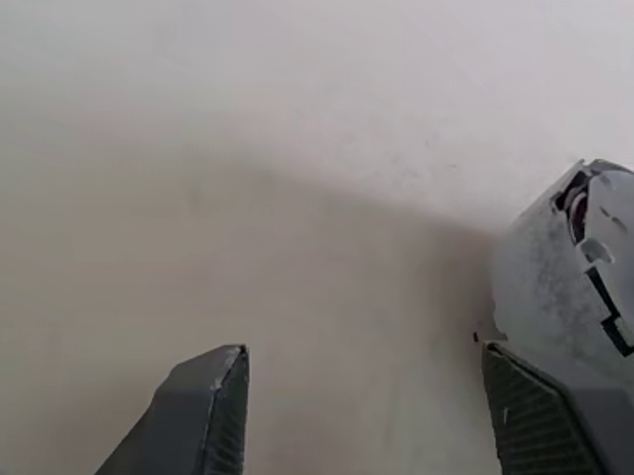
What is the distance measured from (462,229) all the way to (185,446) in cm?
15.0

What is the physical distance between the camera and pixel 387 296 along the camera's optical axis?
16.9cm

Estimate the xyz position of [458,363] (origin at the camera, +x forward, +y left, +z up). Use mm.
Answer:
(162, -34, -30)

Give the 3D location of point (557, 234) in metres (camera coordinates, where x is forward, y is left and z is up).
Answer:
(0.159, -0.056, 0.000)

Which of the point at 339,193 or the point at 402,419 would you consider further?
the point at 339,193

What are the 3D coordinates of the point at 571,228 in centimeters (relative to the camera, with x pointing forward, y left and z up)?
(15.6, -5.8, 0.2)

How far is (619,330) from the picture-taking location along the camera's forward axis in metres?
0.136

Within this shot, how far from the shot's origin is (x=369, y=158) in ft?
0.696

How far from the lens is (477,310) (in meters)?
0.181

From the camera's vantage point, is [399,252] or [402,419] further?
[399,252]

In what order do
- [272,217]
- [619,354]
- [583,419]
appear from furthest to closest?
1. [272,217]
2. [619,354]
3. [583,419]

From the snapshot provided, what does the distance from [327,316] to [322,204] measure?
1.61 inches

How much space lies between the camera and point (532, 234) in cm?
16.8

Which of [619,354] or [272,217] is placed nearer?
[619,354]

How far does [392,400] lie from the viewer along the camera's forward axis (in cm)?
14.4

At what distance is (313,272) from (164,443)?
0.097 metres

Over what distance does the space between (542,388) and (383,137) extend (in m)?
0.153

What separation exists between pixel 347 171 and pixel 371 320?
5.7 centimetres

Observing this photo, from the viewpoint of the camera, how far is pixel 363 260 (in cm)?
17.5

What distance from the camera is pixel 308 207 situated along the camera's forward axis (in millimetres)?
182

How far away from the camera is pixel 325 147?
0.675ft

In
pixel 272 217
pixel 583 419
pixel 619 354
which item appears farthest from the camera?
pixel 272 217
